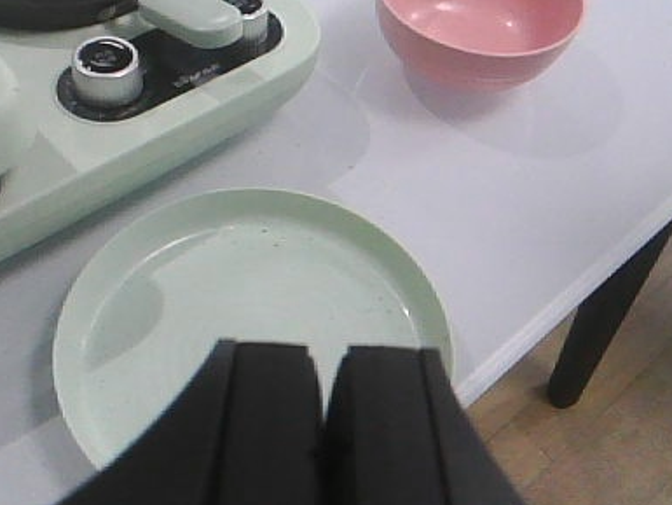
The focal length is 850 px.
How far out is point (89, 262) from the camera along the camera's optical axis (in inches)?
16.19

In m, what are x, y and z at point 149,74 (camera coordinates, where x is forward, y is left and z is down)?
(0.442, 0.097, -0.093)

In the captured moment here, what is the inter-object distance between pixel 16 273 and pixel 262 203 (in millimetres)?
129

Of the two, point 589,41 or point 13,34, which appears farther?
point 589,41

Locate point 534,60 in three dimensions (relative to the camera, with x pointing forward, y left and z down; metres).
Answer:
(0.506, -0.118, -0.114)

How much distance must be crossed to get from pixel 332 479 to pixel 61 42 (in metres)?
0.410

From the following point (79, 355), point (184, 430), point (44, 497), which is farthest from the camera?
point (79, 355)

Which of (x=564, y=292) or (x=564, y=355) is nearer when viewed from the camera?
(x=564, y=292)

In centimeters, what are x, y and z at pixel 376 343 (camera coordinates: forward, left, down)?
(42.9, -2.0, 4.5)

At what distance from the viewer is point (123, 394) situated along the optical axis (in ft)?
1.287

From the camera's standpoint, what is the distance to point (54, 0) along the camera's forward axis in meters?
0.474

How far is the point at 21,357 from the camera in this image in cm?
40.2

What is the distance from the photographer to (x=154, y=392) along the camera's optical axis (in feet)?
1.296

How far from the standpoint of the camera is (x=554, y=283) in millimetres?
472

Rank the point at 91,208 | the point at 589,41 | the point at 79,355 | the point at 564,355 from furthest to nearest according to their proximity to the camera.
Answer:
the point at 564,355 → the point at 589,41 → the point at 91,208 → the point at 79,355

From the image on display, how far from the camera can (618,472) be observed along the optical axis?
1294 millimetres

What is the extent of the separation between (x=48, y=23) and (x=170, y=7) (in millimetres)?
76

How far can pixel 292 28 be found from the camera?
483 millimetres

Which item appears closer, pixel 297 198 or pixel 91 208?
pixel 91 208

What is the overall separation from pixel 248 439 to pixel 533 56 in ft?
1.469

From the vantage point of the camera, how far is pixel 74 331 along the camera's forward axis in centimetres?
39.8

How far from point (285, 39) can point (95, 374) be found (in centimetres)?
21.0

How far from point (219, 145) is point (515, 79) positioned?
7.29 inches
